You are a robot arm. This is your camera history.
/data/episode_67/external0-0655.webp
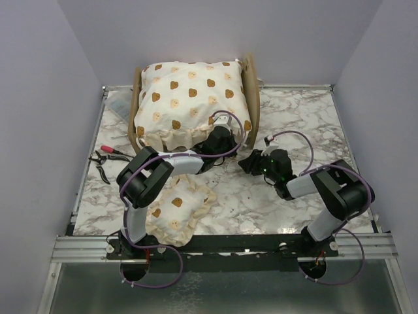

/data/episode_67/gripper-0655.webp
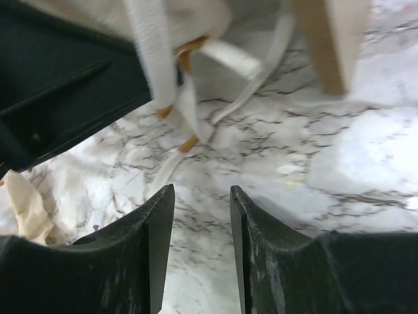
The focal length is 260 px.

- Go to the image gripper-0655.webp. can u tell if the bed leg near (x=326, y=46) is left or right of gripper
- right
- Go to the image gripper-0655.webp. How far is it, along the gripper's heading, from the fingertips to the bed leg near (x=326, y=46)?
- 1.7 centimeters
